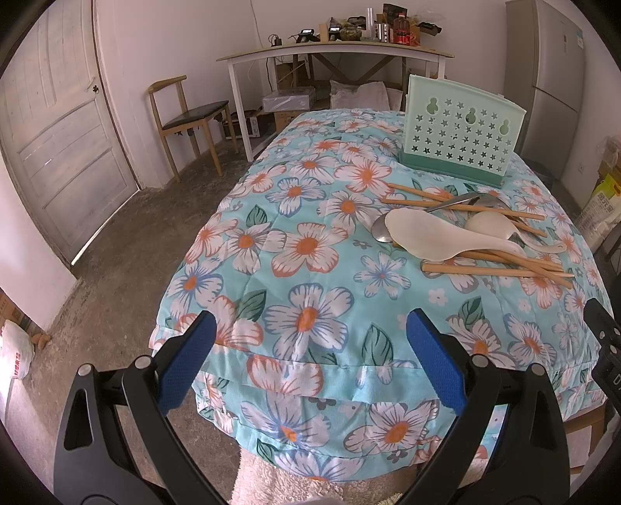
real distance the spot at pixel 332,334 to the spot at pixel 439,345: 94 millimetres
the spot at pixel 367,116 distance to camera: 448 millimetres
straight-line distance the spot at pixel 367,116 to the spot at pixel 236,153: 1417 millimetres
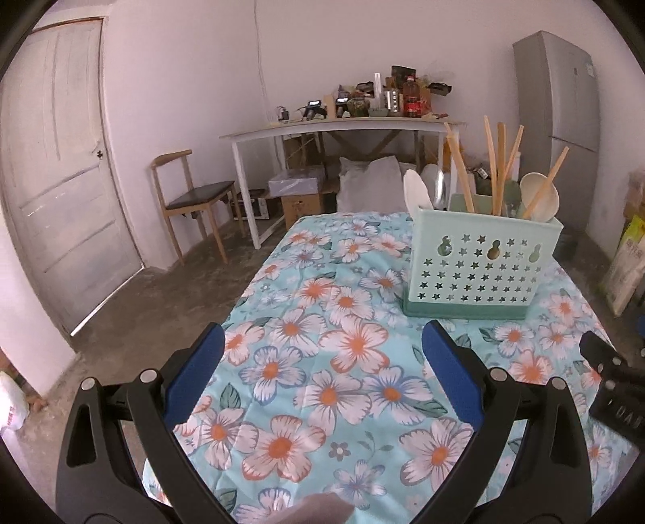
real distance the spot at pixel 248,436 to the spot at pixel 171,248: 1621 millimetres
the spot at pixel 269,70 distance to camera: 2011 millimetres
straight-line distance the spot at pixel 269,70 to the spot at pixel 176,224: 1864 millimetres
